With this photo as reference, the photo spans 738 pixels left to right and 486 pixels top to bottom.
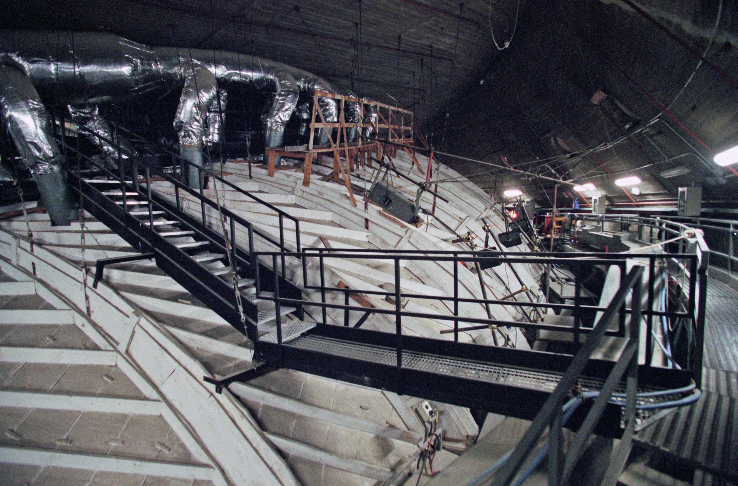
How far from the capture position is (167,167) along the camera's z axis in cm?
805

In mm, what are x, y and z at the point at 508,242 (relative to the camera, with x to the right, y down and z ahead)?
(3206, -18, 7684)

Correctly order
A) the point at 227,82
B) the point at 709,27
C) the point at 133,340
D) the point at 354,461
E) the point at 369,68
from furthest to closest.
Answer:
1. the point at 369,68
2. the point at 227,82
3. the point at 709,27
4. the point at 133,340
5. the point at 354,461

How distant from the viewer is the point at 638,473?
184 cm

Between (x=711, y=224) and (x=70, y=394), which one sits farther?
(x=711, y=224)

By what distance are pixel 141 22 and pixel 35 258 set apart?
5.41 metres

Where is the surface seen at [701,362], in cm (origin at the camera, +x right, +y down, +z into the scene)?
(211, 76, 212)

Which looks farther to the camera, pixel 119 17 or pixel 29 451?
pixel 119 17

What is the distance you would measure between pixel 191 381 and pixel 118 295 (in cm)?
177

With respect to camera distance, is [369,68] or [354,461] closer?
[354,461]

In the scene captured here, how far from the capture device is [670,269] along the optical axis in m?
5.27

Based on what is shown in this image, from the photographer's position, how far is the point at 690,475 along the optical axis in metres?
1.78

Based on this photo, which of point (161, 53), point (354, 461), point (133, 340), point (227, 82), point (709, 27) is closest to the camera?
point (354, 461)

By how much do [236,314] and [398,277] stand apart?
1931 mm

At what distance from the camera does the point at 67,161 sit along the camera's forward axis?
16.7ft

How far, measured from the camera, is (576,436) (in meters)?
1.30

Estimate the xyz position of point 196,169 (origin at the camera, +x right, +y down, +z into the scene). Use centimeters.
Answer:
(-340, -146, 658)

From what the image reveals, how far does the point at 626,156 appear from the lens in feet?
31.0

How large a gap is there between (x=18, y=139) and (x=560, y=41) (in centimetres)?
1151

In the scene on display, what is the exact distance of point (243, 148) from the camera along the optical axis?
1107cm

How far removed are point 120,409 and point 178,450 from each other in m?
0.92

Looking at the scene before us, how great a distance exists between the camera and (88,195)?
4.96 meters

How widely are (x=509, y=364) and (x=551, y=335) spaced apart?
3.42 meters
